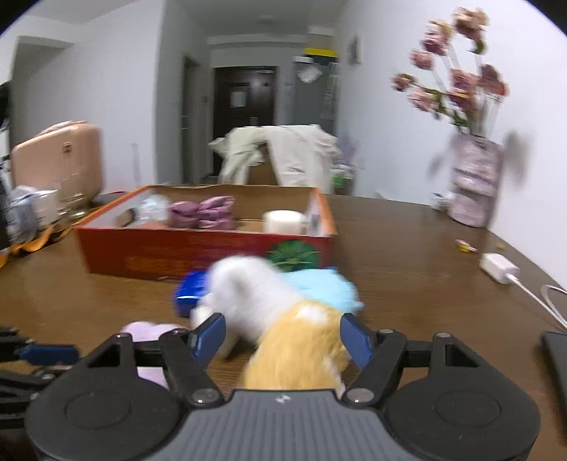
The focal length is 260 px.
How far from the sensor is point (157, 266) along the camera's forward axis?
11.04 inches

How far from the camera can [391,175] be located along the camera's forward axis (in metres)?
1.308

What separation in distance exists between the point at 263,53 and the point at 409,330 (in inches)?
194.74

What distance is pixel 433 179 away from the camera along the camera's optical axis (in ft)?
2.892

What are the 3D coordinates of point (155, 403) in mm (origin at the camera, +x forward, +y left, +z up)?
(47, 29, -33)

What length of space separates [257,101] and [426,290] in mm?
4716

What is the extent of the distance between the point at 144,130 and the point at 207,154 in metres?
2.171

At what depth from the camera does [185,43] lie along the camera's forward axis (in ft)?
8.102

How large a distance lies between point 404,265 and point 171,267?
31.5cm

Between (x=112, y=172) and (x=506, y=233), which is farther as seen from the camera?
(x=112, y=172)

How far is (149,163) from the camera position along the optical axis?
8.109 feet

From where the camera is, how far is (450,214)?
2.044 feet

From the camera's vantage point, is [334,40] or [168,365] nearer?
[168,365]

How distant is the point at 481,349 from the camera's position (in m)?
0.202

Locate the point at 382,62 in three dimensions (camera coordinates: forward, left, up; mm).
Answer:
(1230, -609, 1203)

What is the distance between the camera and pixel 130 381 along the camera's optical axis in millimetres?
54

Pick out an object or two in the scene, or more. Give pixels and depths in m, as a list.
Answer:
- white-and-orange plush toy [269, 312]: 0.167 m
- pale roll [284, 222]: 0.403 m

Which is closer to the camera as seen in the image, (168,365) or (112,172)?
(168,365)
